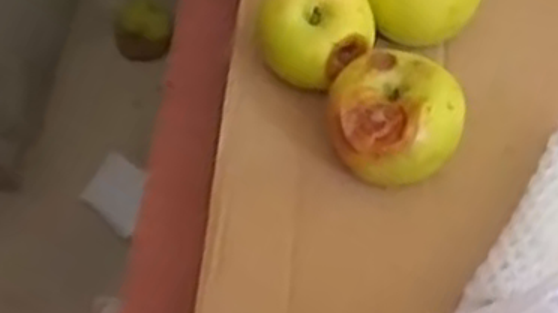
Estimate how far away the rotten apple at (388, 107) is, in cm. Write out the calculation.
Edge pixels: (396, 48), (396, 187)
Physical size ≈ 6.2 cm
Size in the image = 187 − 48 = 139 px
Focal length ≈ 950 px
Distance = focal length × physical size / size in the image = 950 × 6.2 / 139 = 42.4 cm
